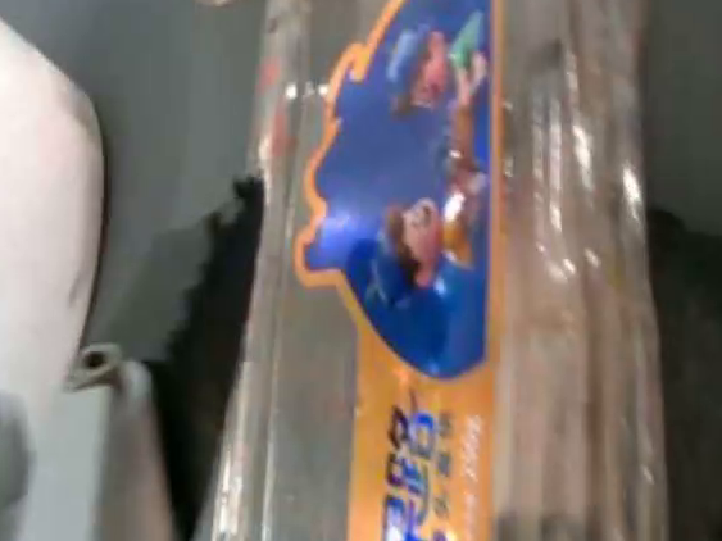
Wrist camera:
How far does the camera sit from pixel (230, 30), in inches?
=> 10.1 inches
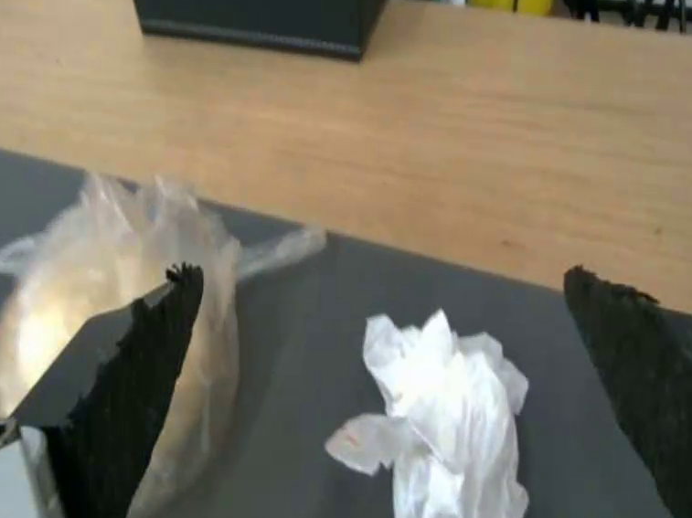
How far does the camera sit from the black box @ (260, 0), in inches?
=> 14.1 inches
